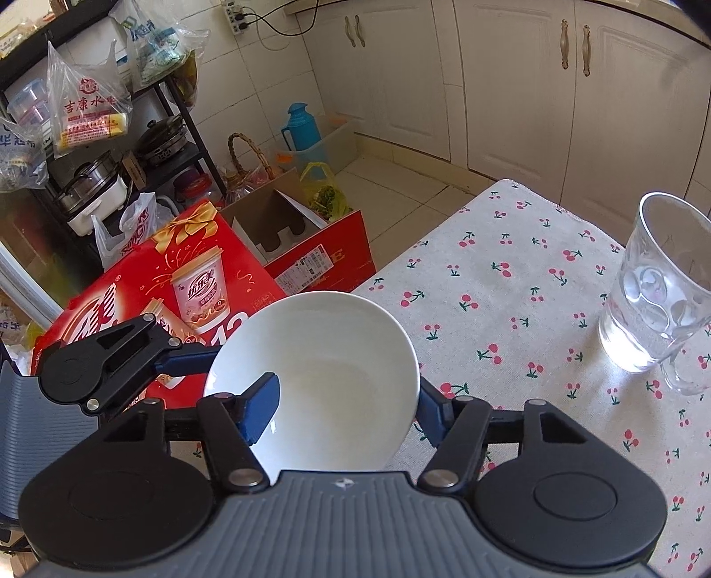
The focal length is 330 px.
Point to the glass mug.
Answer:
(658, 303)

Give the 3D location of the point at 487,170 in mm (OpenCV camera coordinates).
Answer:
(507, -479, 1030)

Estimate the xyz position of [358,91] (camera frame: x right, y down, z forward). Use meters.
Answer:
(0.060, -0.942, 1.242)

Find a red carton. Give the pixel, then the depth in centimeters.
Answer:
(156,276), 38.0 centimeters

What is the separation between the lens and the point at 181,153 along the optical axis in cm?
106.0

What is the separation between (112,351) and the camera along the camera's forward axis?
154 millimetres

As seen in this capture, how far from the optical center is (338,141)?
1.380 metres

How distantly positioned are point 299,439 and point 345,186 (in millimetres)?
1372

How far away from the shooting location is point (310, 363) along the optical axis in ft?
0.546

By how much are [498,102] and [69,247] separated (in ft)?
5.128

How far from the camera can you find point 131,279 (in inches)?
15.42

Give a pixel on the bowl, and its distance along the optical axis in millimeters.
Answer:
[338,356], 164 millimeters

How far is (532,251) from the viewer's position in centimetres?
23.7

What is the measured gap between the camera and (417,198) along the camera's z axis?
123.7 cm

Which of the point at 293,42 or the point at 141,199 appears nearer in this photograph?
the point at 141,199

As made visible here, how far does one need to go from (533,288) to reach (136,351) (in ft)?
0.894

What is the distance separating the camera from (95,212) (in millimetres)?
802

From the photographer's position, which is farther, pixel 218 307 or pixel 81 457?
pixel 218 307

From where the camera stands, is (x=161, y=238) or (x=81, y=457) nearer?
(x=81, y=457)

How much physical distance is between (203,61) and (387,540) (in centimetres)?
157.8
